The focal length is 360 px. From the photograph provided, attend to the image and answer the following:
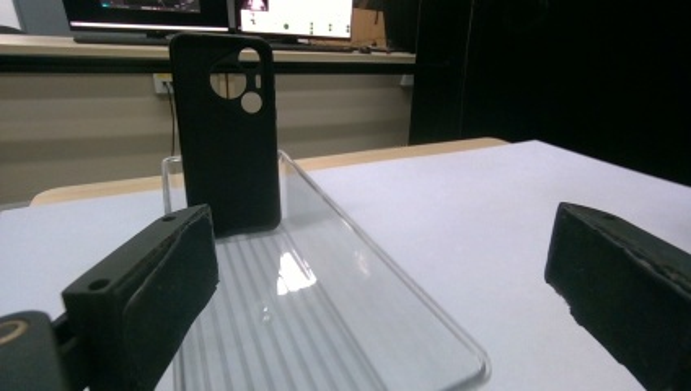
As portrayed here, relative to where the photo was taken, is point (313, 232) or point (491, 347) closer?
point (491, 347)

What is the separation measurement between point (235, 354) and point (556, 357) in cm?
19.8

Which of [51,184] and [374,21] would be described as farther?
[374,21]

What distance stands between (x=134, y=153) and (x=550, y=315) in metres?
1.458

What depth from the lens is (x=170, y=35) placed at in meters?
1.543

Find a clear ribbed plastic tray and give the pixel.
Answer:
(326, 310)

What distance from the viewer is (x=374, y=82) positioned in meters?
1.852

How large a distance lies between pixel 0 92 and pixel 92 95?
0.736ft

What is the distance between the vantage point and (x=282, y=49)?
1697 millimetres

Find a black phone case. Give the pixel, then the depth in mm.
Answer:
(227,129), 292 mm

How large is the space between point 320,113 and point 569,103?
1.060 metres

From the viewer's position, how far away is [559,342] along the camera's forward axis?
23.0 cm

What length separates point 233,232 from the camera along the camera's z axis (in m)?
0.320

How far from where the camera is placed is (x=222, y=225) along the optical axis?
315 mm

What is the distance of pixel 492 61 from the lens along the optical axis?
1.547m

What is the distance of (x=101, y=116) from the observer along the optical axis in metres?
1.233

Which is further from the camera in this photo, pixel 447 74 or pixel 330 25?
pixel 330 25

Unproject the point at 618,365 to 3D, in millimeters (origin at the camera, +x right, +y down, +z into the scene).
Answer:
(169, 105, 217)

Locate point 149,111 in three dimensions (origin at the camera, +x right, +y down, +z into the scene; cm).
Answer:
(-73.3, -31.2, 130.8)
